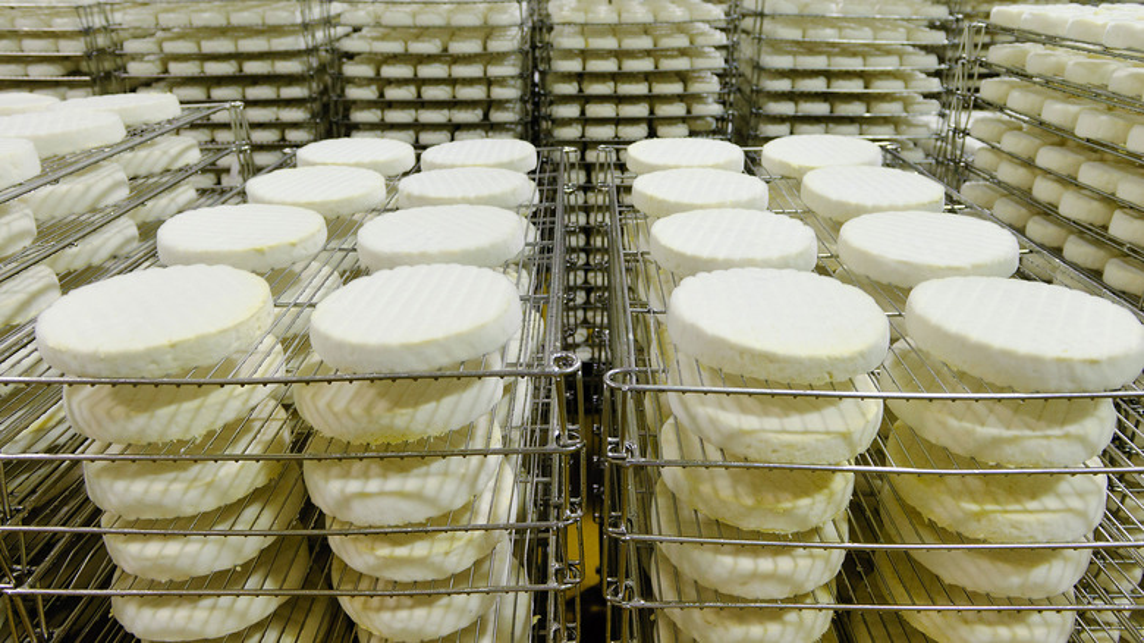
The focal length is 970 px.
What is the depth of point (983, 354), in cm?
55.4
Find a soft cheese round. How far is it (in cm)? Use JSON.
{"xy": [156, 322], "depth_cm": 58.1}
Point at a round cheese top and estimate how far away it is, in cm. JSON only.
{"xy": [779, 325], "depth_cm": 58.0}
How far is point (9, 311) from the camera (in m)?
0.737
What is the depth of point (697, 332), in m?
0.576
